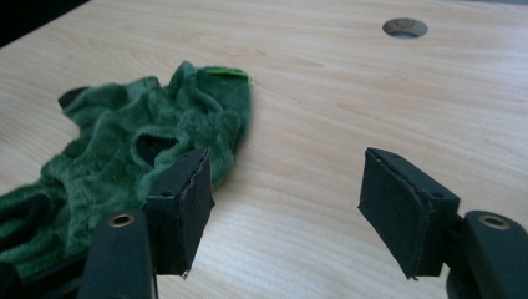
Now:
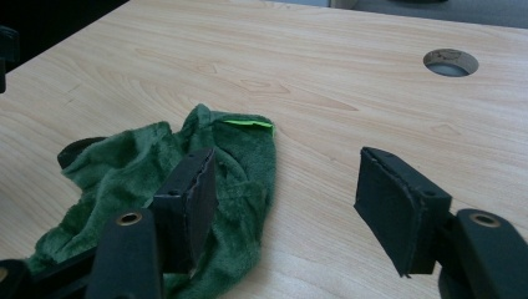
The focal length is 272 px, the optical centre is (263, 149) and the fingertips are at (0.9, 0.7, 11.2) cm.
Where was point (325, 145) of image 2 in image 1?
[294, 92]
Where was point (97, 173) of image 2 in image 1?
[94, 114]
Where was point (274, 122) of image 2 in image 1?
[250, 76]
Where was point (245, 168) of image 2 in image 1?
[224, 106]
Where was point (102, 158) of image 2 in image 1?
[98, 101]
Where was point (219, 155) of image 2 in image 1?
[201, 96]
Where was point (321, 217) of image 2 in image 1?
[288, 143]
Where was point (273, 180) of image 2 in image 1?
[247, 115]
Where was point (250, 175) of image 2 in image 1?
[227, 109]
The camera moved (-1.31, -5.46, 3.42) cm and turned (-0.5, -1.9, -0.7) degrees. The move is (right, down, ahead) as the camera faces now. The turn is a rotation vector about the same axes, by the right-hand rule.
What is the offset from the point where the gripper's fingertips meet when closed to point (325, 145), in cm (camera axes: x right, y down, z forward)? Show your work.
Same point in image 1: (294, 92)
Lens distortion: small
With the camera's turn undone = (294, 92) rotated by (0.5, 1.9, 0.7) degrees = (304, 90)
Disparity in y = 90 − 145 = -55 px
Pixels from centre = 90 − 149 = -59 px
Depth = (focal length × move down − pixels from centre × move ahead) / disparity = (272 × (-5.46) − (-59) × 3.42) / (-55) = (-1485.12 − (-201.78)) / (-55) = -1283.34 / (-55) = 23.3 cm
Right of the camera = (x − centre x) × depth / focal length = (325 − 263) × 23.3 / 272 = 5.3 cm
Down from the camera = (y − centre y) × depth / focal length = (145 − 149) × 23.3 / 272 = -0.3 cm
Offset = (right, down, depth) − fingertips = (5.3, -0.3, 23.3) − (0.9, 0.7, 11.2) = (4.4, -1.0, 12.1) cm
If I closed now, would that point be between the fingertips? no
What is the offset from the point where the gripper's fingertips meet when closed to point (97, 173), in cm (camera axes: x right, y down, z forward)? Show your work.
Same point in image 1: (94, 114)
Lens distortion: small
With the camera's turn undone = (94, 114) rotated by (0.5, 1.9, 0.7) degrees = (107, 110)
Disparity in y = 110 − 173 = -63 px
Pixels from centre = 110 − 149 = -39 px
Depth = (focal length × move down − pixels from centre × move ahead) / disparity = (272 × (-5.46) − (-39) × 3.42) / (-63) = (-1485.12 − (-133.38)) / (-63) = -1351.74 / (-63) = 21.5 cm
Right of the camera = (x − centre x) × depth / focal length = (97 − 263) × 21.5 / 272 = -13.1 cm
Down from the camera = (y − centre y) × depth / focal length = (173 − 149) × 21.5 / 272 = 1.9 cm
Offset = (right, down, depth) − fingertips = (-13.1, 1.9, 21.5) − (0.9, 0.7, 11.2) = (-14.0, 1.2, 10.3) cm
If I closed now, would that point be between the fingertips? no
